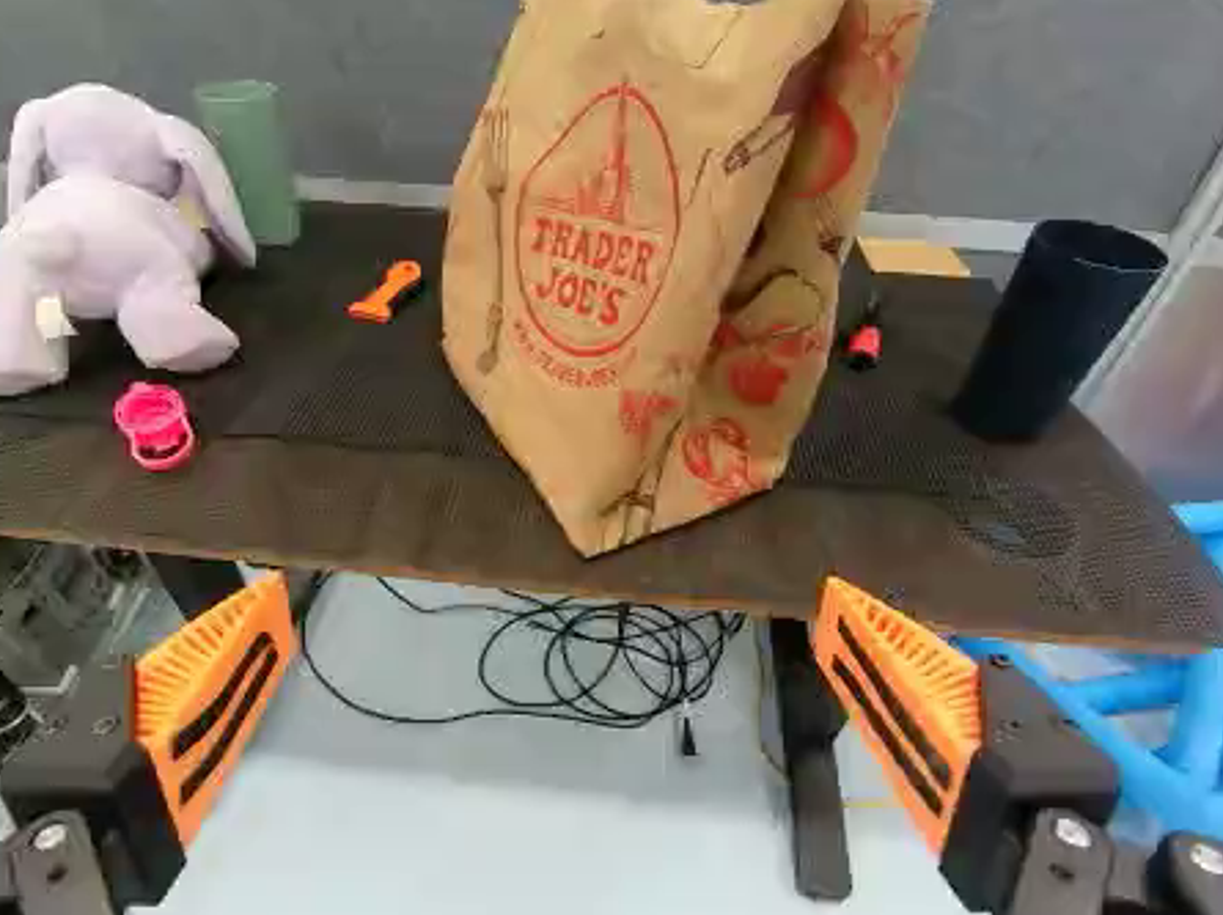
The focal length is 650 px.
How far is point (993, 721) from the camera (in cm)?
11.9
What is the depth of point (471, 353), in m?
0.56
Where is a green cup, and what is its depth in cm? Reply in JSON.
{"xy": [248, 163], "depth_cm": 73.8}
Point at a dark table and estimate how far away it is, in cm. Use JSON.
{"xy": [311, 421], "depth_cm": 56.7}
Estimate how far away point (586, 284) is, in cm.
47.8
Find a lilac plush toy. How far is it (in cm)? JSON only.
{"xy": [103, 243], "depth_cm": 55.4}
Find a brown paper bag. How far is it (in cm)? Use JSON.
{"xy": [616, 256], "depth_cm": 44.9}
